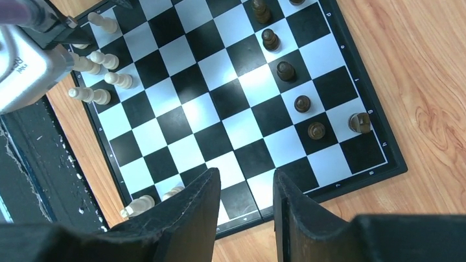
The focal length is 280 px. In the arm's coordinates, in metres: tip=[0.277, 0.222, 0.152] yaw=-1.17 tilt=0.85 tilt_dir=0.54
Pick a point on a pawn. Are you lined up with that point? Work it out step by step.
Pawn: pixel (271, 41)
Going straight down, the gripper lands at: (272, 156)
Error right in the image ≈ 0.004 m
Error up in the image ≈ 0.102 m
Image right, in the arm's axes = (cos(yaw), sin(yaw)) = (cos(-1.17), sin(-1.17)) = (0.390, -0.921)
Image up, in the arm's axes = (-sin(yaw), cos(yaw)) = (0.921, 0.390)
Move = error right × image right + error up × image up = 0.004 × (0.390, -0.921) + 0.102 × (0.921, 0.390) = (0.096, 0.036) m
Target = tip + move = (0.277, 0.222) + (0.096, 0.036) = (0.373, 0.258) m
Length of the move = √(0.096² + 0.036²) = 0.103 m
Lined up (within 0.02 m)? 0.103 ≥ 0.02, so no
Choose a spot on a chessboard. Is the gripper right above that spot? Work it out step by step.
Chessboard: pixel (205, 114)
Going straight down, the gripper lands at: (272, 156)
Error right in the image ≈ -0.066 m
Error up in the image ≈ 0.042 m
Image right, in the arm's axes = (cos(yaw), sin(yaw)) = (cos(-1.17), sin(-1.17)) = (0.390, -0.921)
Image up, in the arm's axes = (-sin(yaw), cos(yaw)) = (0.921, 0.390)
Move = error right × image right + error up × image up = -0.066 × (0.390, -0.921) + 0.042 × (0.921, 0.390) = (0.013, 0.077) m
Target = tip + move = (0.277, 0.222) + (0.013, 0.077) = (0.290, 0.299) m
Length of the move = √(0.013² + 0.077²) = 0.078 m
Lined up (within 0.02 m)? 0.078 ≥ 0.02, so no
